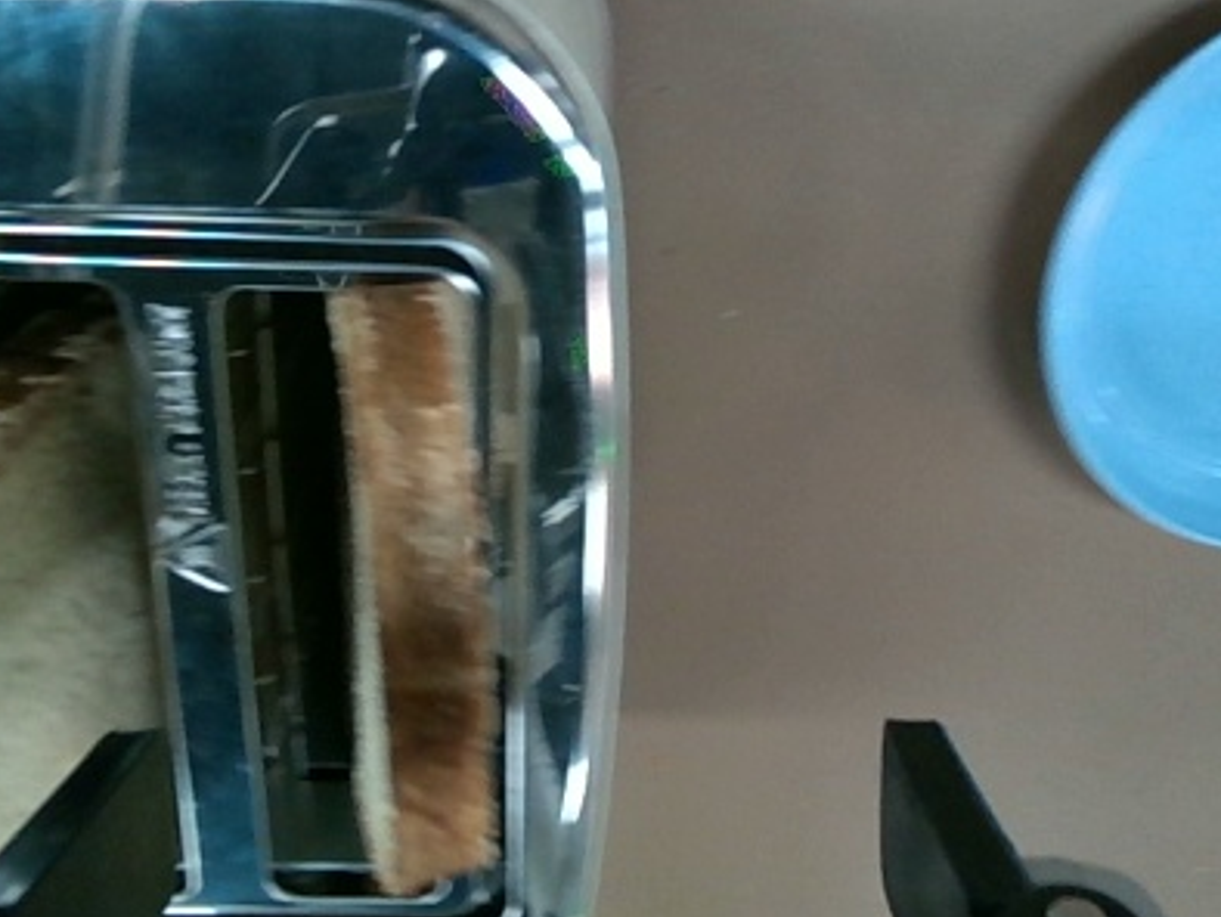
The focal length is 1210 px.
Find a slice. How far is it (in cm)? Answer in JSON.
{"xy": [426, 680], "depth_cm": 19.8}
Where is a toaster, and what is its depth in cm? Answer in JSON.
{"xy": [212, 100], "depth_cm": 18.5}
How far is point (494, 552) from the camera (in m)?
0.221
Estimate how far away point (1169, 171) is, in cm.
37.5
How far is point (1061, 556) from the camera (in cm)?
44.1
